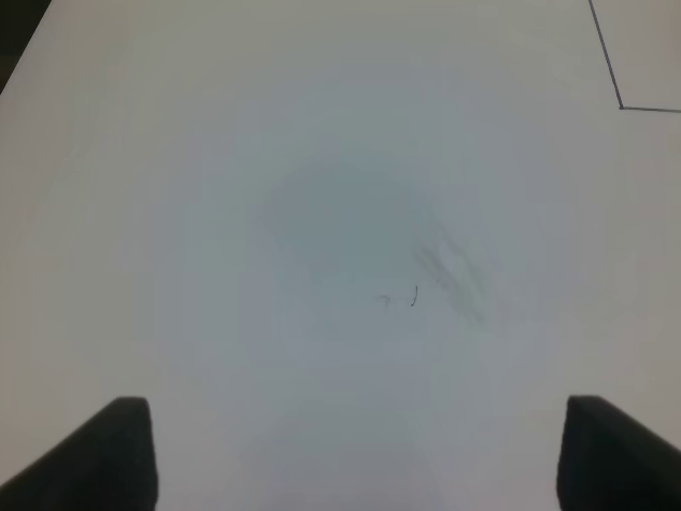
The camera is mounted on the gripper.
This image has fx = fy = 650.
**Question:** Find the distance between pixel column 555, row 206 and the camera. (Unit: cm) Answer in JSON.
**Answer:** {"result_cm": 43.6}

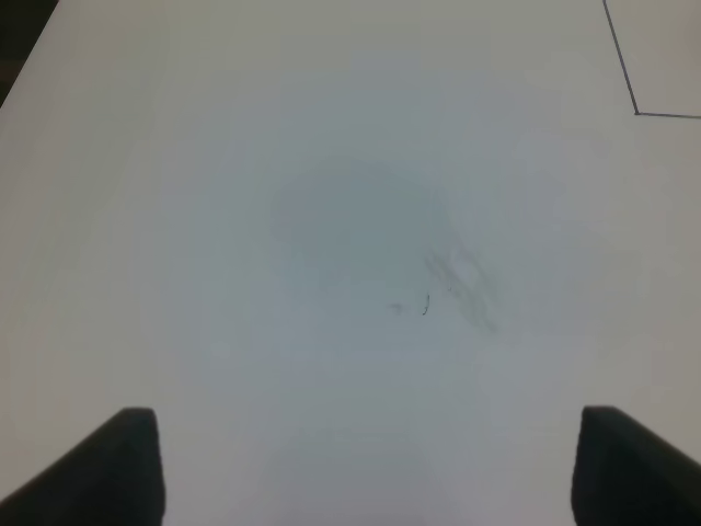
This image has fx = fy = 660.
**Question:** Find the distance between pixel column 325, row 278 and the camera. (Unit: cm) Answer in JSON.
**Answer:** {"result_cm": 40.7}

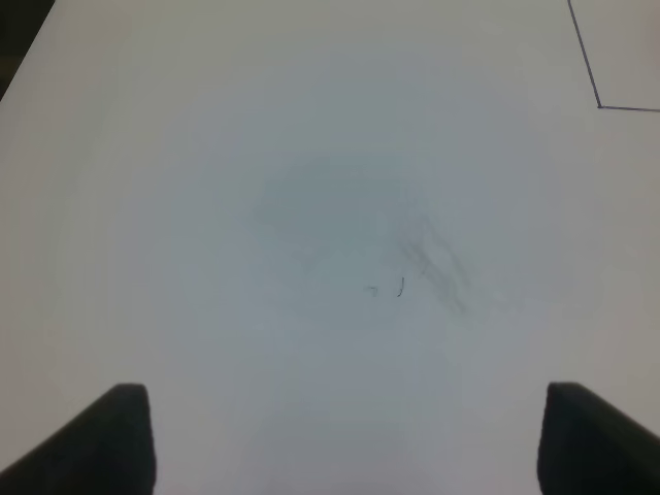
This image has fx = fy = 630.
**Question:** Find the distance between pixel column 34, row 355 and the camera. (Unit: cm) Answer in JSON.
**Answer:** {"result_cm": 36.9}

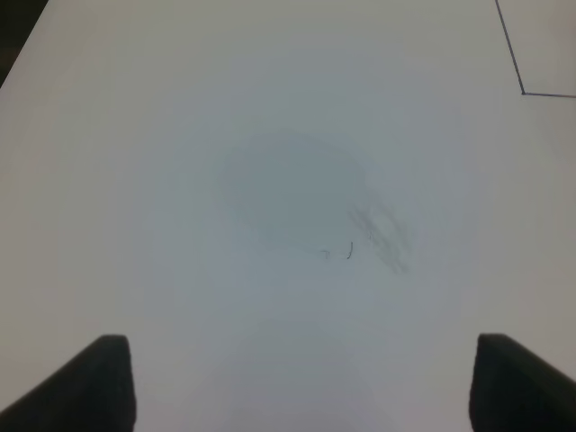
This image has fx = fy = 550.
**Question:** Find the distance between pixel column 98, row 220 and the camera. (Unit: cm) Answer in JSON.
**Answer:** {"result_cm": 41.0}

